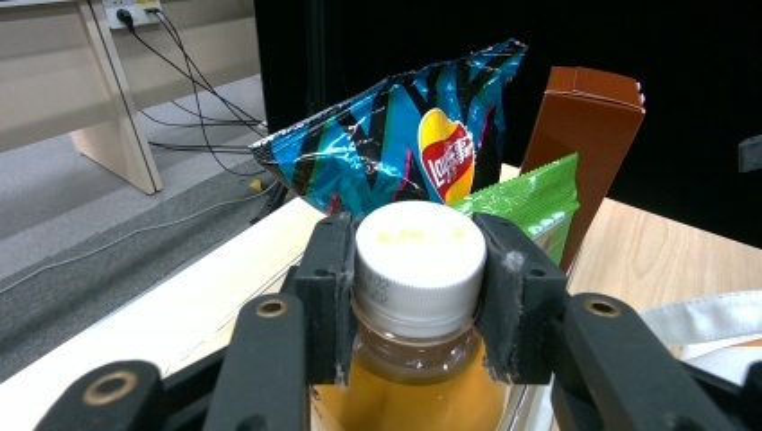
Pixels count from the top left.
With depth measured from the camera, does `depth(the green snack pack) < depth(the bottle at 421,387)` hold?
No
If the camera pans steadily, which direction, left or right, keeps the brown box at 592,114 in view the longest?
Right
Towing the green snack pack and the bottle at 421,387 away from the lens together, is the green snack pack the trailing one?
No
Looking from the bottom of the picture upward, is the green snack pack seen earlier than the bottle at 421,387?
No
